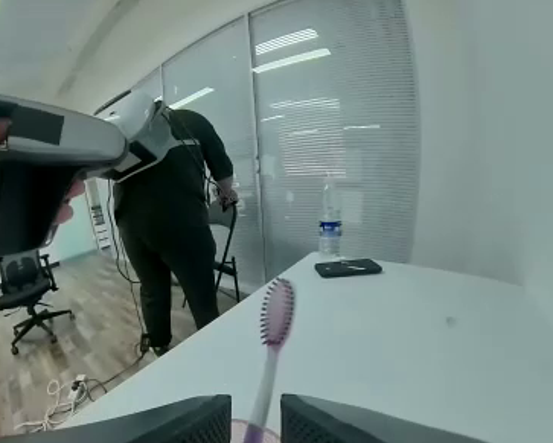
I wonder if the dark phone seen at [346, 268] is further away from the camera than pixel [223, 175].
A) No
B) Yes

A) No

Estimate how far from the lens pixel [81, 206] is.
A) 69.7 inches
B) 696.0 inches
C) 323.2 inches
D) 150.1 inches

D) 150.1 inches

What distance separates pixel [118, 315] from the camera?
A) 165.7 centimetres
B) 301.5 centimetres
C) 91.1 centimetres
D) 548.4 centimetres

A) 165.7 centimetres

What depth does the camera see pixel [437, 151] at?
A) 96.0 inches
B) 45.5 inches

B) 45.5 inches

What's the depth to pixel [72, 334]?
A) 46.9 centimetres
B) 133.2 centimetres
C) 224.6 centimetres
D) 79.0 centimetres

B) 133.2 centimetres

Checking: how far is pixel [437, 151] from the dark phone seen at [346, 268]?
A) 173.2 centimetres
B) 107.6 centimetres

B) 107.6 centimetres

